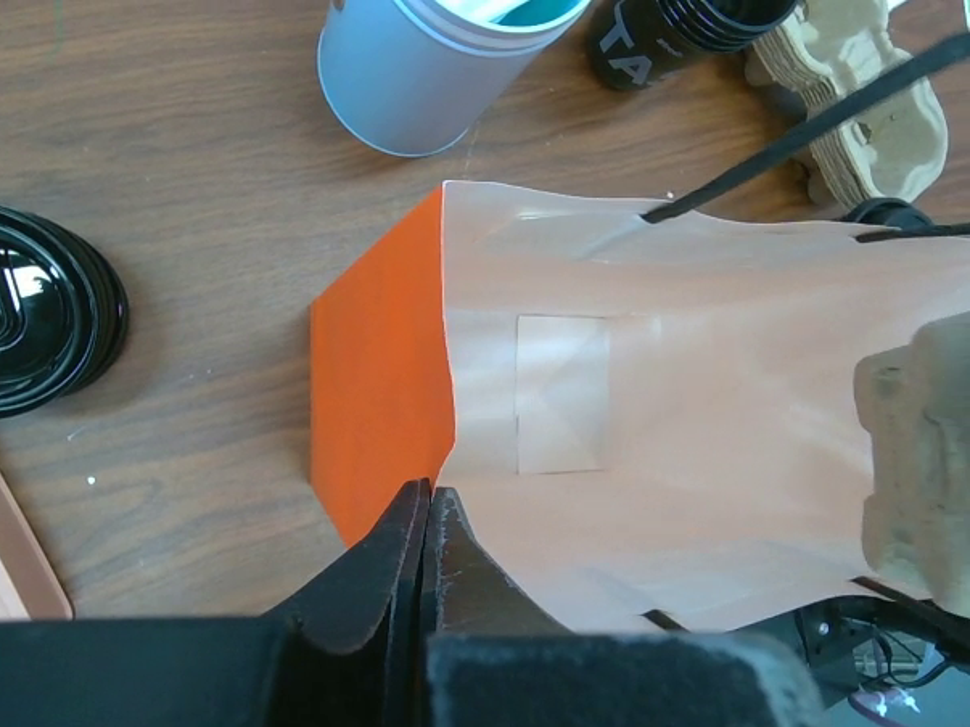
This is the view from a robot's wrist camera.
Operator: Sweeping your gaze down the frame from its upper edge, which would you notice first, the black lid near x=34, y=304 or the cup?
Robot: the cup
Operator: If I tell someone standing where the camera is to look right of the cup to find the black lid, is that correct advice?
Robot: no
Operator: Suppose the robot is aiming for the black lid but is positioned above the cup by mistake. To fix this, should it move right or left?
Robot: left
